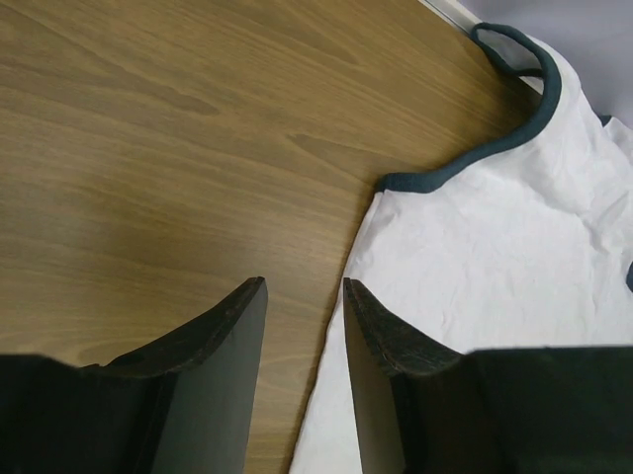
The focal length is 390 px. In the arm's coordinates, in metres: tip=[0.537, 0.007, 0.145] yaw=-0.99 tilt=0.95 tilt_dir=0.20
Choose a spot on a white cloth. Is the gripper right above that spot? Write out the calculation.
White cloth: pixel (510, 256)
Going straight down, the gripper lands at: (226, 262)
Gap right in the image: about 0.287 m
Gap up in the image: about -0.008 m
Image right, in the arm's axes = (cos(yaw), sin(yaw)) = (cos(-0.99), sin(-0.99)) = (0.549, -0.836)
Image up, in the arm's axes = (-sin(yaw), cos(yaw)) = (0.836, 0.549)
Move = gap right * image right + gap up * image up = 0.287 * (0.549, -0.836) + (-0.008) * (0.836, 0.549) = (0.151, -0.244) m
New position = tip + move = (0.537, 0.007) + (0.151, -0.244) = (0.688, -0.237) m
Length of the move = sqrt(0.151^2 + (-0.244)^2) = 0.287 m
Lined up (within 0.02 m)? 0.287 >= 0.02, so no
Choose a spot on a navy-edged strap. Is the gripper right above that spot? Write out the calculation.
Navy-edged strap: pixel (427, 182)
Going straight down, the gripper lands at: (226, 262)
Gap right in the image: about 0.162 m
Gap up in the image: about 0.060 m
Image right, in the arm's axes = (cos(yaw), sin(yaw)) = (cos(-0.99), sin(-0.99)) = (0.549, -0.836)
Image up, in the arm's axes = (-sin(yaw), cos(yaw)) = (0.836, 0.549)
Move = gap right * image right + gap up * image up = 0.162 * (0.549, -0.836) + 0.060 * (0.836, 0.549) = (0.139, -0.102) m
New position = tip + move = (0.537, 0.007) + (0.139, -0.102) = (0.676, -0.095) m
Length of the move = sqrt(0.139^2 + (-0.102)^2) = 0.172 m
Lined up (within 0.02 m)? 0.172 >= 0.02, so no
